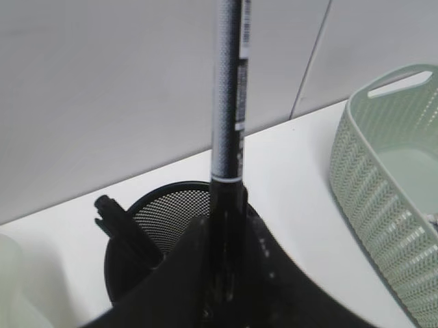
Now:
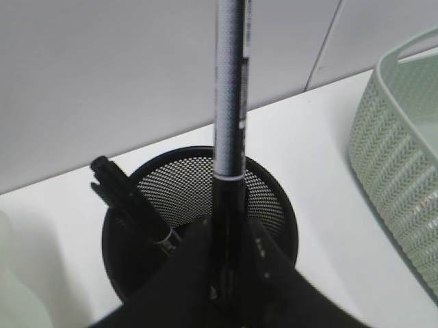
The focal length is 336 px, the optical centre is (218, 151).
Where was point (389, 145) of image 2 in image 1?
[360, 174]
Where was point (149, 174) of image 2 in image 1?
[145, 207]
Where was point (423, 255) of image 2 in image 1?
[398, 272]
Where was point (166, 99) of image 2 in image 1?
[161, 132]
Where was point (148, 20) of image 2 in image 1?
[144, 68]
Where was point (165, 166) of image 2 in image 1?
[159, 199]
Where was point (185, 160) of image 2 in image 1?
[178, 193]
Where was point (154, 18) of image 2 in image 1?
[149, 67]
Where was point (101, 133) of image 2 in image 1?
[102, 164]
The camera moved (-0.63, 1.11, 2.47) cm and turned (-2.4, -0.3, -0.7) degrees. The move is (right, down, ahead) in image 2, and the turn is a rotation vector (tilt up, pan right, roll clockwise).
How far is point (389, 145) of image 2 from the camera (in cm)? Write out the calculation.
Match in image 1: (360, 174)
Lens distortion: small
Without the rotation = (360, 174) rotated by (2.4, 0.3, 0.7) degrees = (362, 162)
Shift in x = 362 - 389 = -27 px
Pixels from centre = 362 - 218 = 144 px
Depth = (focal length * move right - pixels from centre * move ahead) / shift = (336 * (-0.63) - 144 * 2.47) / (-27) = (-211.68 - 355.68) / (-27) = -567.36 / (-27) = 21.0 cm
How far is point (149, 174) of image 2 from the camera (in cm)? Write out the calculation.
Match in image 1: (145, 207)
Lens distortion: small
Without the rotation = (145, 207) rotated by (2.4, 0.3, 0.7) degrees = (147, 192)
Shift in y = 192 - 174 = 18 px
Pixels from centre = 192 - 151 = 41 px
Depth = (focal length * move down - pixels from centre * move ahead) / shift = (336 * 1.11 - 41 * 2.47) / 18 = (372.96 - 101.27) / 18 = 271.69 / 18 = 15.1 cm
